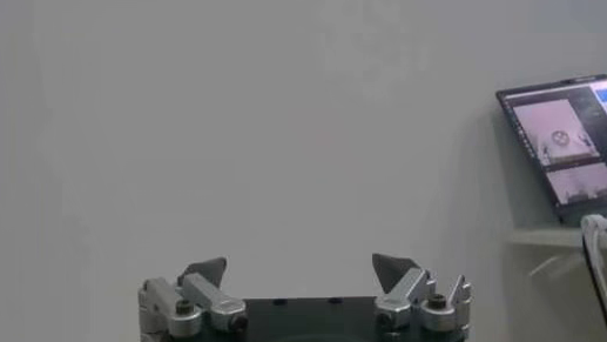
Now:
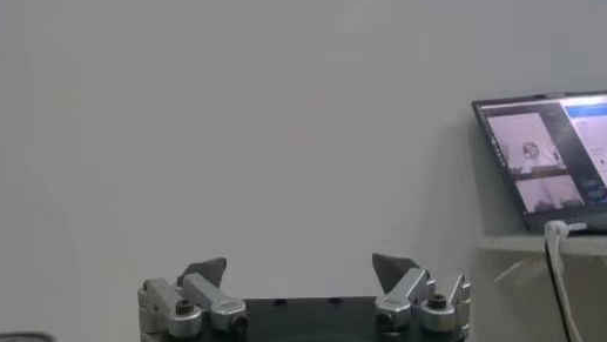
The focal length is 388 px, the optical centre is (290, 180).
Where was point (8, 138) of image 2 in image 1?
[39, 158]
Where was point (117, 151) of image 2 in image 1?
[143, 164]
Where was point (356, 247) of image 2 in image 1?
[384, 247]
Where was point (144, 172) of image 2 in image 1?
[171, 184]
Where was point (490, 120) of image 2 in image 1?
[516, 110]
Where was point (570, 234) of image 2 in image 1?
out of view
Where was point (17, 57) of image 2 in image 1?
[41, 78]
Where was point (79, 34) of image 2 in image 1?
[99, 52]
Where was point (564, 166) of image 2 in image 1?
[597, 153]
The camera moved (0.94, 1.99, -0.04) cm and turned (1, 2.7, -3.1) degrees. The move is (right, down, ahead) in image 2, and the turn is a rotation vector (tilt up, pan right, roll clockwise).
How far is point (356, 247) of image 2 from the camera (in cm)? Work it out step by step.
Same point in image 1: (384, 247)
Lens distortion: small
Corrected for the turn = (384, 247) rotated by (-1, -2.7, 3.1) degrees = (361, 258)
Shift in y = 258 − 247 = 11 px
Pixels from centre = 258 − 180 = 78 px
Depth = (focal length × move down − pixels from centre × move ahead) ÷ shift = (388 × 1.99 − 78 × (-0.04)) ÷ 11 = (772.12 − (-3.12)) ÷ 11 = 775.24 ÷ 11 = 70.5 cm
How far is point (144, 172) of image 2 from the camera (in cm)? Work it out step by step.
Same point in image 1: (171, 184)
Lens distortion: small
Corrected for the turn = (171, 184) rotated by (-1, -2.7, 3.1) degrees = (150, 184)
Shift in y = 184 − 172 = 12 px
Pixels from centre = 184 − 180 = 4 px
Depth = (focal length × move down − pixels from centre × move ahead) ÷ shift = (388 × 1.99 − 4 × (-0.04)) ÷ 12 = (772.12 − (-0.16)) ÷ 12 = 772.28 ÷ 12 = 64.4 cm
